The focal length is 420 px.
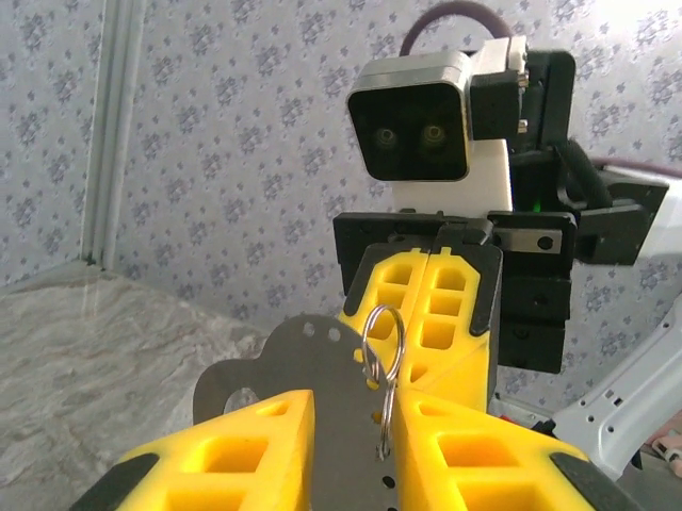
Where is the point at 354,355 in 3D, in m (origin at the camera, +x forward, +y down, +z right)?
(0.119, 0.028, 0.002)

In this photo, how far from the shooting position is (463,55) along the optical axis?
0.475 feet

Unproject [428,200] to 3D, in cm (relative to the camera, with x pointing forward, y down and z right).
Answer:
(18.7, -2.5, 3.7)

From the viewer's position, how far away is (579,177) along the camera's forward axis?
0.242 metres

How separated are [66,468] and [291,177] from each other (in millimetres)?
501

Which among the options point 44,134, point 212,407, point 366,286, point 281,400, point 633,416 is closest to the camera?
point 281,400

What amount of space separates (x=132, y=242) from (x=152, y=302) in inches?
7.03

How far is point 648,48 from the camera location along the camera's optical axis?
1.920ft

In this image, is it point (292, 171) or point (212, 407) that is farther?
point (292, 171)

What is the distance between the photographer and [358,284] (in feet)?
0.517

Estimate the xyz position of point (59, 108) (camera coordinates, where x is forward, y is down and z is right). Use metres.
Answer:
(0.640, -0.229, -0.444)

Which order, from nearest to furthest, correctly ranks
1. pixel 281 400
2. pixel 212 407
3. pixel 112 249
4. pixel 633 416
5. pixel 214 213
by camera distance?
1. pixel 281 400
2. pixel 212 407
3. pixel 633 416
4. pixel 214 213
5. pixel 112 249

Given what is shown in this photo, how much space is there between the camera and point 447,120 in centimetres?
14.6

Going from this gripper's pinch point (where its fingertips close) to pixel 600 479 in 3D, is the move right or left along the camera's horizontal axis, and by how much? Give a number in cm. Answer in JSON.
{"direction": "right", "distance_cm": 3.4}

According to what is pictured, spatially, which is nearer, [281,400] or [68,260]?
[281,400]

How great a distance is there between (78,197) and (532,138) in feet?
2.533

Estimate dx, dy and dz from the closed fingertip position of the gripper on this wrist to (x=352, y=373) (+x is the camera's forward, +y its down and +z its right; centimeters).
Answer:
(2.6, -0.2, 0.0)

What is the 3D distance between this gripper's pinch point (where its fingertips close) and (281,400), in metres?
0.019

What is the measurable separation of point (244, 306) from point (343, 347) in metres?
0.715

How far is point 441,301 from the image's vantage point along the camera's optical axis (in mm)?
144

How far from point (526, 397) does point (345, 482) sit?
0.741m

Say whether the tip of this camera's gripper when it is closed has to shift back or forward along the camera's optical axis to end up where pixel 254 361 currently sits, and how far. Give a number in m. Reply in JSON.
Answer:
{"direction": "forward", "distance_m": 0.038}

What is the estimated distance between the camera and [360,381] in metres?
0.118

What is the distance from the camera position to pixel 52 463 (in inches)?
15.59

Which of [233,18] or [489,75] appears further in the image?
[233,18]

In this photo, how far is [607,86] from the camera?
606mm

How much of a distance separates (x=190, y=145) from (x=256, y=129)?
0.127m
